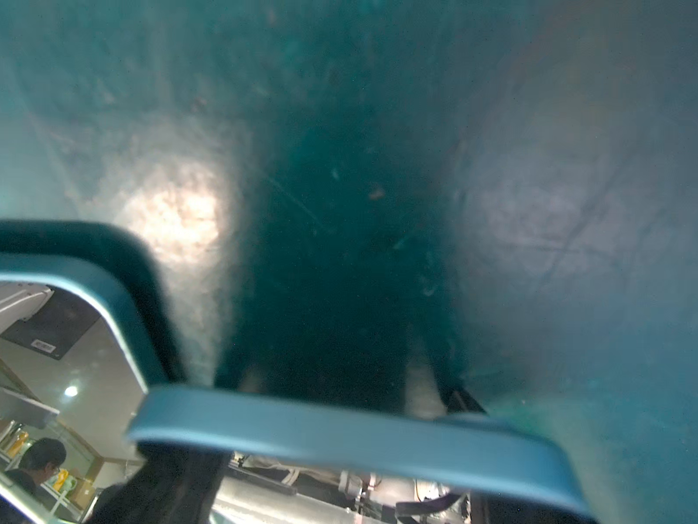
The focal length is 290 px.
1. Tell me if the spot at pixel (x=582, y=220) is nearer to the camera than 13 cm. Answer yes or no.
yes
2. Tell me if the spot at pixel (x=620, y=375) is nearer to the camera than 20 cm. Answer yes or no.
yes
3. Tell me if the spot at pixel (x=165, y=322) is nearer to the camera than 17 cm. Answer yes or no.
yes
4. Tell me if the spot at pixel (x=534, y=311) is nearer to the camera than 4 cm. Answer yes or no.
no
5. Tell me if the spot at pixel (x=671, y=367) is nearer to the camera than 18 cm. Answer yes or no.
yes
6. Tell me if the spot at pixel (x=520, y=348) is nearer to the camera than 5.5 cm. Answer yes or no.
no
